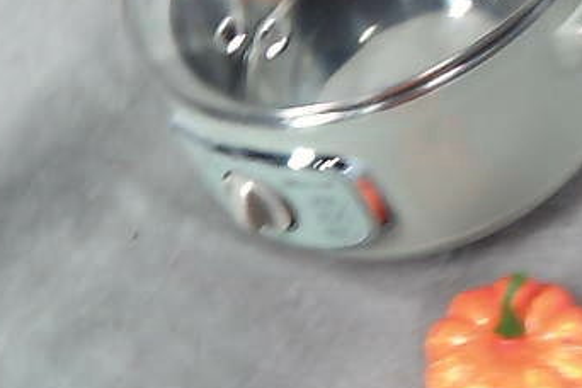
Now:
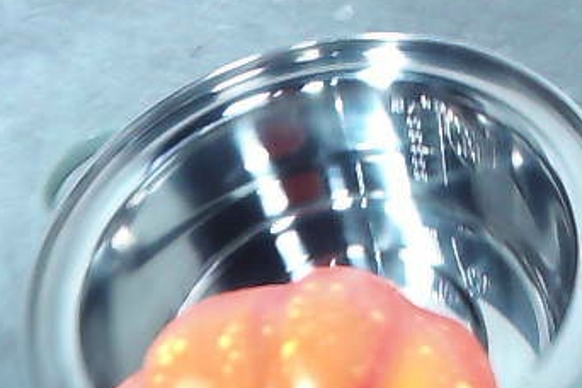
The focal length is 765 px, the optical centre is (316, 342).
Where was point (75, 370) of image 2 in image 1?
[178, 62]
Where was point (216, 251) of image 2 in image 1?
out of view
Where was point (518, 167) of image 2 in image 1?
out of view
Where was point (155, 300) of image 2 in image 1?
[233, 33]
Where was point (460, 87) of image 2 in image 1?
out of view
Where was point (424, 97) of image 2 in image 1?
out of view
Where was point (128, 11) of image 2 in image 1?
out of view
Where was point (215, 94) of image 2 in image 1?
out of view
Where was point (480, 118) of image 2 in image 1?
out of view
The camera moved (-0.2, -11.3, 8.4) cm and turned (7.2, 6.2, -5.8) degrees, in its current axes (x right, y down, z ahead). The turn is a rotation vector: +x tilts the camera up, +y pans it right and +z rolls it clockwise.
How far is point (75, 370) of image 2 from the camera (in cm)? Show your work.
Same point in image 1: (178, 62)
Lens distortion: small
With the camera's turn undone = (178, 62) rotated by (-7.2, -6.2, 5.8) degrees = (122, 145)
Shift in y = 145 - 370 = -225 px
Pixels from centre = 145 - 342 = -197 px
Depth = (focal length * move down - pixels from centre * move ahead) / shift = (765 * (-11.3) - (-197) * 8.4) / (-225) = (-8644.5 - (-1654.8)) / (-225) = -6989.7 / (-225) = 31.1 cm
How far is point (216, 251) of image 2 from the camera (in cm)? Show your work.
Same point in image 1: out of view, so can't triangulate
Depth by eye ≈ 41.8 cm
